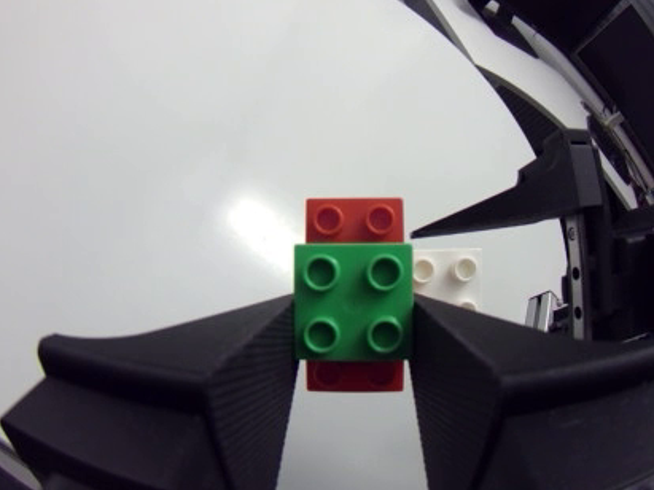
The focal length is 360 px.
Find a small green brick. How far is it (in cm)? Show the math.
Position in the image: (352, 277)
Endpoints: (295, 302), (411, 302)
Span in the image = 411 - 295 = 116 px
True span ≈ 3.2 cm
Depth = focal length * true span / span in the image = 360 * 3.2 / 116 = 9.9 cm
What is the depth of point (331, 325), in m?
0.091
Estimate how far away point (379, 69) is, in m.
0.551
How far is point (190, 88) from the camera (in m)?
0.350
